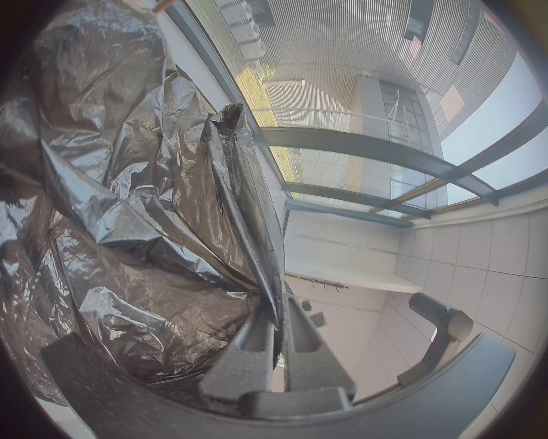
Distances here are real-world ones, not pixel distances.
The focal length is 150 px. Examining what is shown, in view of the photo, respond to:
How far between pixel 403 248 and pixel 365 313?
1851 mm

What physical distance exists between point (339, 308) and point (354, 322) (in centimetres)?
59.6

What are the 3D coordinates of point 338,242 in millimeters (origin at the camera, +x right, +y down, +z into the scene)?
(1501, 510, 3236)

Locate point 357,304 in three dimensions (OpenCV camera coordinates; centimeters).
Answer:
(210.3, 210.1, 306.7)

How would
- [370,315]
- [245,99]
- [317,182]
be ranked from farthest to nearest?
[370,315]
[317,182]
[245,99]

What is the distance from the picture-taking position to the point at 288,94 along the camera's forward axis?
787 millimetres

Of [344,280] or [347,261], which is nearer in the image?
[344,280]

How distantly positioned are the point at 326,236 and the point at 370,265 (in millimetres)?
1279

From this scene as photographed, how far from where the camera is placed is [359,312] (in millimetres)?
3013

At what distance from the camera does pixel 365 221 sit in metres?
3.153

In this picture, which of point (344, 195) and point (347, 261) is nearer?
point (344, 195)

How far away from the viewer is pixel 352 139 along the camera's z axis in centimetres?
102.6

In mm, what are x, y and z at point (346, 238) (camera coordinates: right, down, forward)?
(1706, 426, 3208)

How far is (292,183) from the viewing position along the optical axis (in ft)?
8.313

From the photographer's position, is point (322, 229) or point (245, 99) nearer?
point (245, 99)

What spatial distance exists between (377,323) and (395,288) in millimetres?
1683

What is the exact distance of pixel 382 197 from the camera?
7.168ft

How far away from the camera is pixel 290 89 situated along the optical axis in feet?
2.430

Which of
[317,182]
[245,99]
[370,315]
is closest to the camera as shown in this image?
[245,99]

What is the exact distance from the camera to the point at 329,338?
3.065m

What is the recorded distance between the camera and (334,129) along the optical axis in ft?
3.476

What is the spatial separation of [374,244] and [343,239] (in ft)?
2.552

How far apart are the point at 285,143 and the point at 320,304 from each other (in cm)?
363.5
